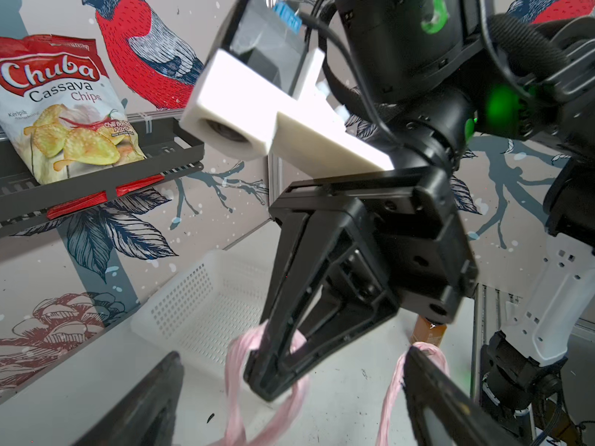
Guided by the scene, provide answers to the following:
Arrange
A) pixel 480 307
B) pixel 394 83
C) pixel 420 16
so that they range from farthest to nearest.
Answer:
pixel 480 307 → pixel 394 83 → pixel 420 16

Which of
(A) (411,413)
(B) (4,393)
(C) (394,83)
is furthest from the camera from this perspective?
(B) (4,393)

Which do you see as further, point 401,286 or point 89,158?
point 89,158

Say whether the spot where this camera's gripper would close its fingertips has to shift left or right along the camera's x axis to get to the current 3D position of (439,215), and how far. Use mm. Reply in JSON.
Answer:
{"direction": "right", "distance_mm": 58}

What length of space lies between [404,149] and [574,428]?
624mm

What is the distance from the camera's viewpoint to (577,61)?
0.138 meters

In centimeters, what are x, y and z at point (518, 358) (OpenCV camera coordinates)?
(35.0, 20.1, 41.5)

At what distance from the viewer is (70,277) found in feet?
1.742

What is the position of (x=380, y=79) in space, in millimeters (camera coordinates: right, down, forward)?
(48, -79, 147)

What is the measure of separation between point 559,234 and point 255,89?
43.3cm

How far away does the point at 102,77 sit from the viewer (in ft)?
1.411

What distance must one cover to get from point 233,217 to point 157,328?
462 mm

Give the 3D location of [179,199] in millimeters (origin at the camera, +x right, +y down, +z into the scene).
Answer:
(-345, -64, 714)

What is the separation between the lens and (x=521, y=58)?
0.142 m

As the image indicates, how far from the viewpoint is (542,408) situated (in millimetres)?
449

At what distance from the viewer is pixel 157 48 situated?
0.551 metres

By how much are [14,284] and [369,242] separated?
0.671 metres

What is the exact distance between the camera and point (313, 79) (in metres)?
0.097

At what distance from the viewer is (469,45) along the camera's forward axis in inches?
5.25

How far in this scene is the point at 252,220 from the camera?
1.015 metres

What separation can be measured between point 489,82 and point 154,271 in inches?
30.57

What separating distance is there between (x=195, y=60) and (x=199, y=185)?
31.6 cm

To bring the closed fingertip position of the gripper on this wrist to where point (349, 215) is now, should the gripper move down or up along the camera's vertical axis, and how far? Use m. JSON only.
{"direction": "up", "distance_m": 0.052}

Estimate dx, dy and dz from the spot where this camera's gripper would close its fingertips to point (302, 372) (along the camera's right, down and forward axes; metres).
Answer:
(0.005, 0.015, 0.018)

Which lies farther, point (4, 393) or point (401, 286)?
point (4, 393)

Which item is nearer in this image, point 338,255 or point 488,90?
point 338,255

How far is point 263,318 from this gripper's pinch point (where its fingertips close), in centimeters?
2.5
